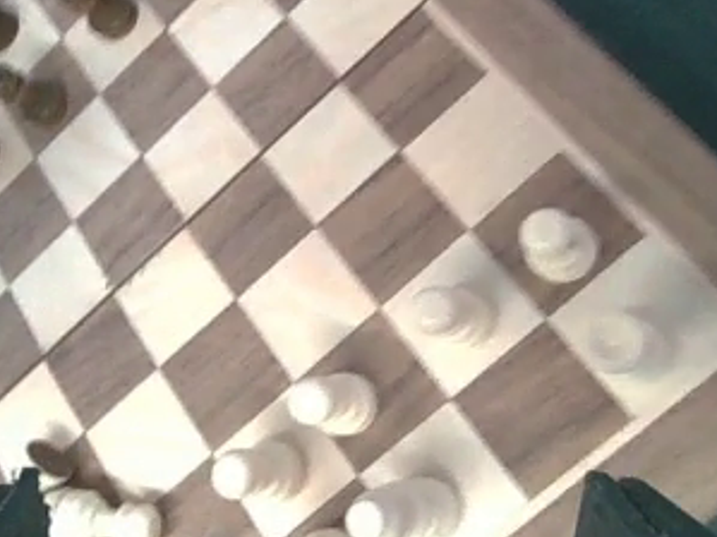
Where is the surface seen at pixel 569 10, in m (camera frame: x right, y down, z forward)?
(0.060, -0.074, 0.268)

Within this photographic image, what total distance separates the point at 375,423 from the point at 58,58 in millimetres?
164

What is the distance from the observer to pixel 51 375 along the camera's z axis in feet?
0.920

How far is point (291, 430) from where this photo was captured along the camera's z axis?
0.249 m

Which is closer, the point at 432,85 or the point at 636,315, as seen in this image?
the point at 636,315

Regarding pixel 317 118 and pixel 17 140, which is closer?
pixel 317 118

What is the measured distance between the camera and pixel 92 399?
0.897ft

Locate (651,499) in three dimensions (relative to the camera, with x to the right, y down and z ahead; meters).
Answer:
(0.025, 0.020, 0.085)

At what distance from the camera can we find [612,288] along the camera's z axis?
8.89 inches

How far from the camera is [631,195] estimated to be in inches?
8.99

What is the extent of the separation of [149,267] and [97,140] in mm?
49

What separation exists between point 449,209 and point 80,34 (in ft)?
0.474

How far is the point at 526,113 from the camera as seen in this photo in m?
0.241

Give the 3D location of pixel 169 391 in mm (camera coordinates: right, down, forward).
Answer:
(-54, 35, 265)

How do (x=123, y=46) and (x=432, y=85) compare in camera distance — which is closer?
(x=432, y=85)

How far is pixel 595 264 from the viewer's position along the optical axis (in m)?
0.228

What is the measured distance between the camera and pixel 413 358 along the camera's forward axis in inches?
9.49

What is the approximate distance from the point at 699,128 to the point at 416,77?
75mm

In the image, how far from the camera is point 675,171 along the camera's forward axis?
225 mm

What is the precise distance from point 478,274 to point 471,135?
37mm

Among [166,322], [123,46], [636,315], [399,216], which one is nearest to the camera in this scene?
[636,315]

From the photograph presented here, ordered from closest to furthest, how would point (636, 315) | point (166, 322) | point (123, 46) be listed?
point (636, 315) < point (166, 322) < point (123, 46)

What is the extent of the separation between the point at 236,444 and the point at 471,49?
0.123 meters
